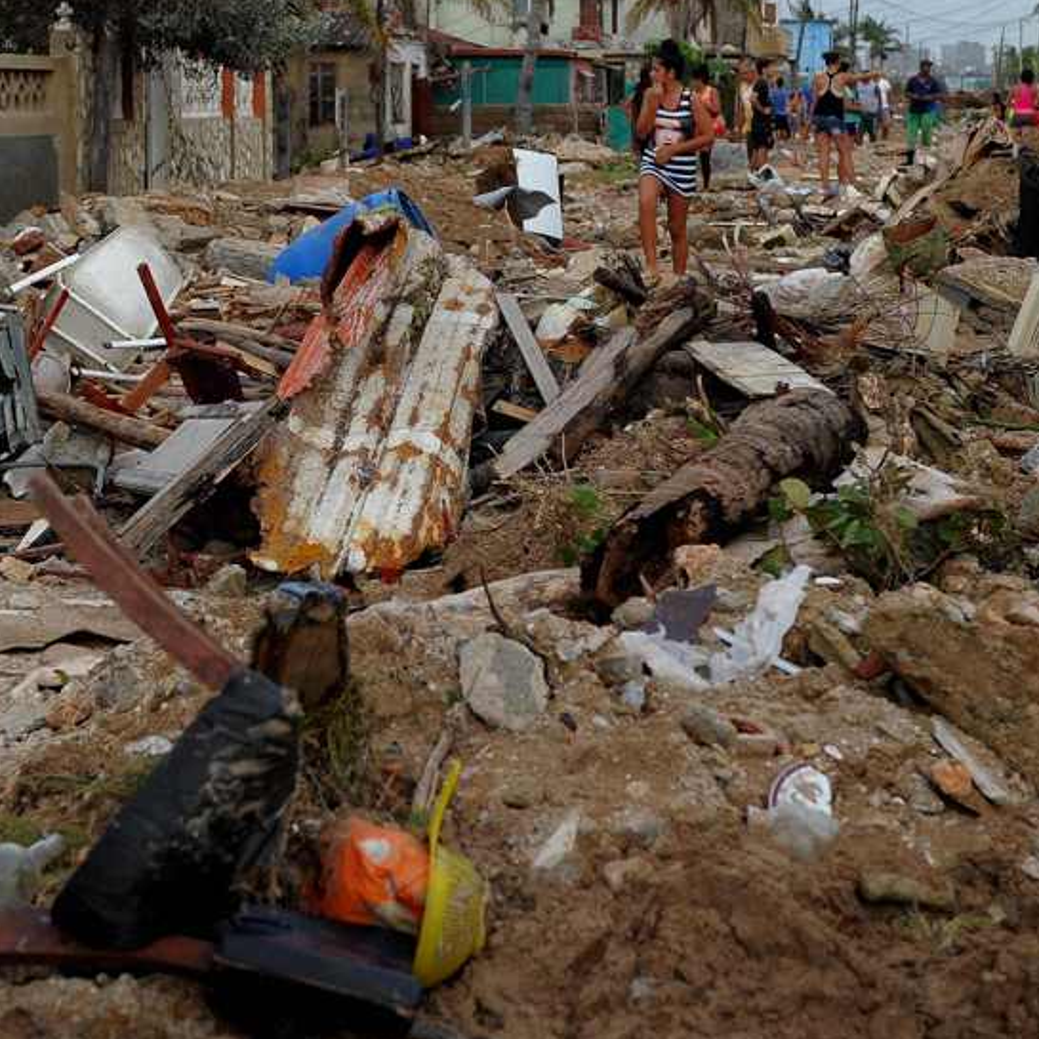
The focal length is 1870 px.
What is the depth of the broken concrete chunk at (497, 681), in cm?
485.9
